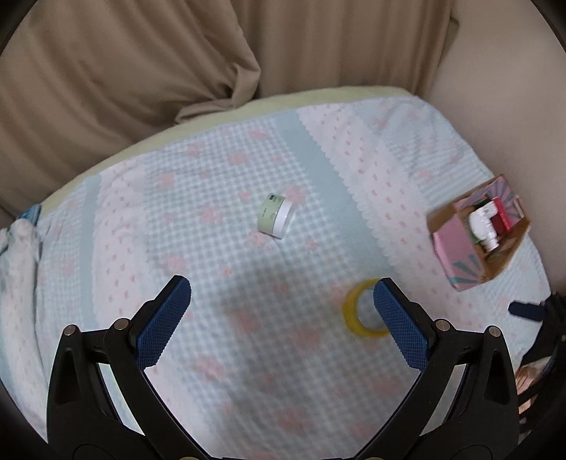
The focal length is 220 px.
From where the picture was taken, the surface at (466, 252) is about 28.5 centimeters away.
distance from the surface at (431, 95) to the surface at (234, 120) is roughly 91.0 centimeters
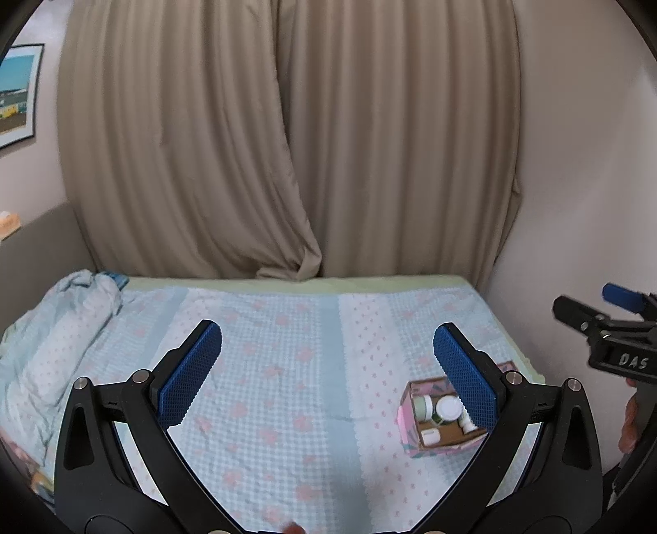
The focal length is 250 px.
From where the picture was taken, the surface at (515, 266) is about 85.5 centimeters away.
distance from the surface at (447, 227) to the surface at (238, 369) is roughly 97.6 centimeters
